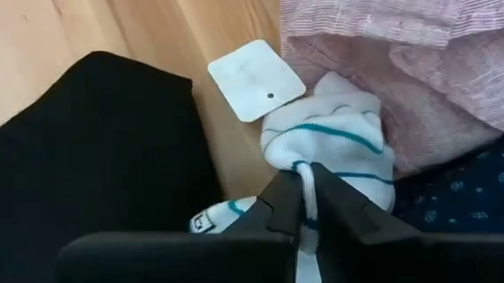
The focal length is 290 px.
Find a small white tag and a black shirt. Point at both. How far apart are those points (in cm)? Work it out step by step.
Small white tag: at (256, 79), depth ≈ 14.7 cm
Black shirt: at (92, 156), depth ≈ 13.8 cm
Offset in the image plane ≈ 8.6 cm
Depth offset = 14.7 - 13.8 = 0.9 cm
Straight-line distance = √(offset in the image plane² + depth offset²) = √(8.6² + 0.9²) = 8.6 cm
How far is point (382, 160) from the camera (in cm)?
11.9
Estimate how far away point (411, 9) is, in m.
0.099
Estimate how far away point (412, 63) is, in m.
0.112
